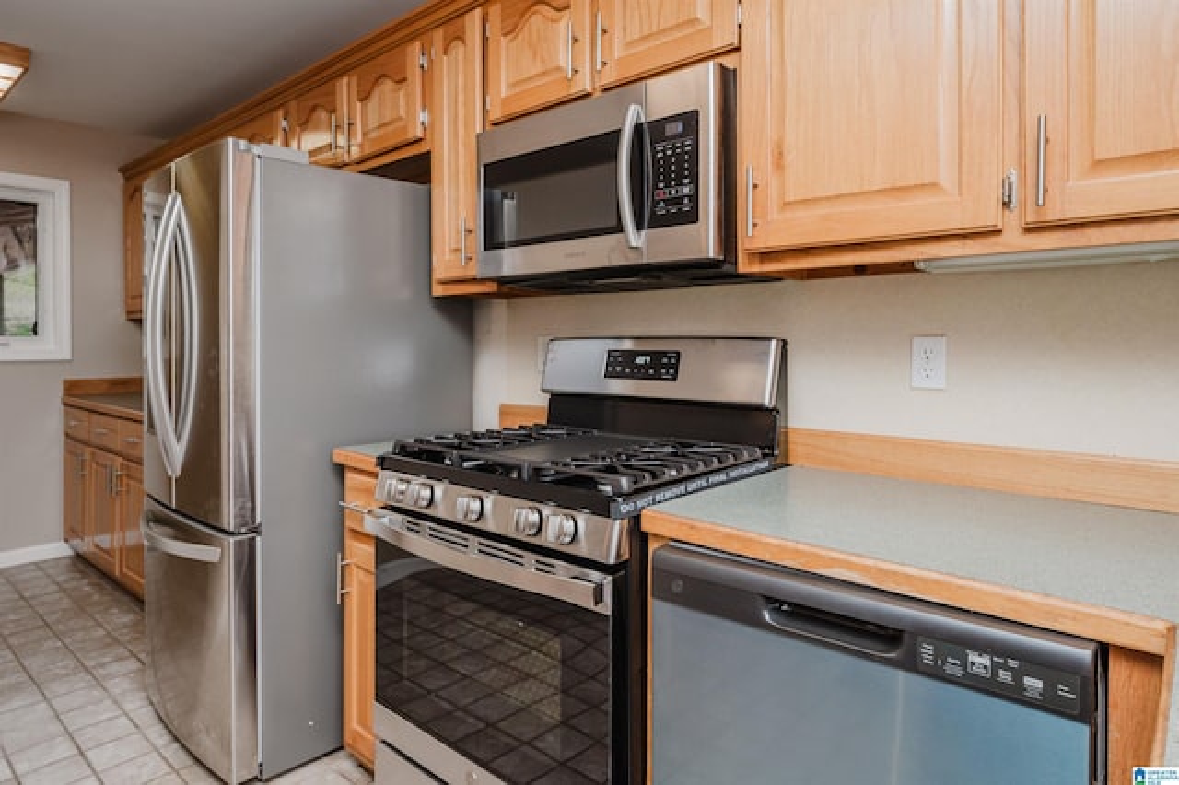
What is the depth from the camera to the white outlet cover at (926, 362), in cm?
158.5
